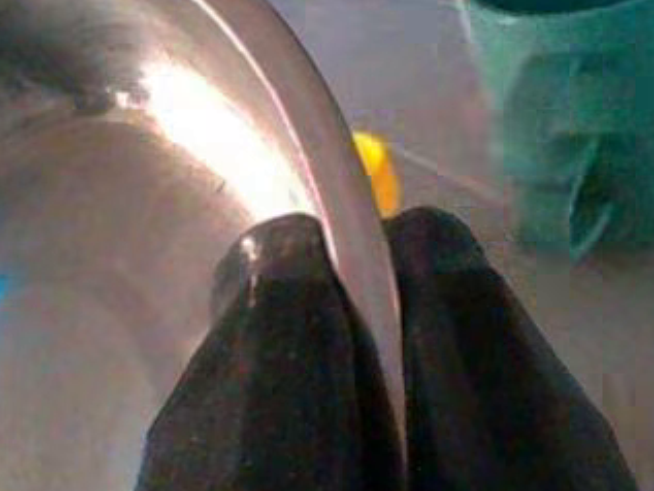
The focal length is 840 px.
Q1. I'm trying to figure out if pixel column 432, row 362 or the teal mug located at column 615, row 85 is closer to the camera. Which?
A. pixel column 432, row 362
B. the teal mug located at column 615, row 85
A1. A. pixel column 432, row 362

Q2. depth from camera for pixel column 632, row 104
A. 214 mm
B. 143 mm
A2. A. 214 mm

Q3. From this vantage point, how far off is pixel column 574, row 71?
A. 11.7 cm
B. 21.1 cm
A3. B. 21.1 cm

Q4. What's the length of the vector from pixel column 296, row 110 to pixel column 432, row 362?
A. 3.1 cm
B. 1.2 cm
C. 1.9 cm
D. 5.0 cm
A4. A. 3.1 cm

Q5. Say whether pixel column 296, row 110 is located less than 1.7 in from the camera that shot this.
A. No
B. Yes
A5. A. No

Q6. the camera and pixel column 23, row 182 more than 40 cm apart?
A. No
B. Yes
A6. A. No

